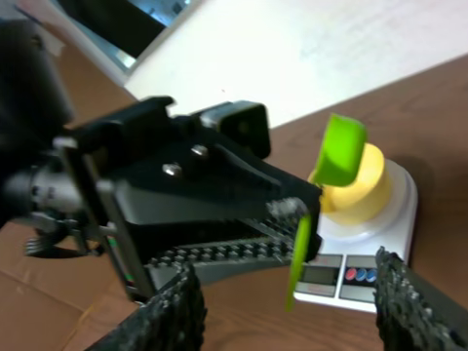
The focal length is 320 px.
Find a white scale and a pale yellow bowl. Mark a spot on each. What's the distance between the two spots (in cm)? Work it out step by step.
White scale: pixel (336, 283), depth ≈ 39.6 cm
Pale yellow bowl: pixel (352, 204), depth ≈ 37.6 cm
Difference in the image plane ≈ 10.2 cm
Depth difference = 39.6 − 37.6 = 2.0 cm
Straight-line distance = √(difference in the image plane² + depth difference²) = √(10.2² + 2.0²) = 10.4 cm
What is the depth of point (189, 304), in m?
0.089
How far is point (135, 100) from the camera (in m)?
1.069
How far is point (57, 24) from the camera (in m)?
0.930
